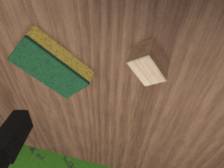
Between the sponge at (x=50, y=63) and the block at (x=148, y=63), the more distant from the lens is the sponge.
The distance between the lens and point (x=21, y=79) is 37cm.
In this image, the depth of point (x=178, y=9) is roughly 20cm.
Between point (x=141, y=38) and point (x=220, y=0), the object deeper in the scene is point (x=141, y=38).
Between point (x=60, y=82) and point (x=73, y=128), the more distant from the lens is point (x=73, y=128).
A string stretched from the block at (x=148, y=63) to point (x=178, y=9) would measure 6cm.
The camera is separated from point (x=68, y=140) by 53cm.
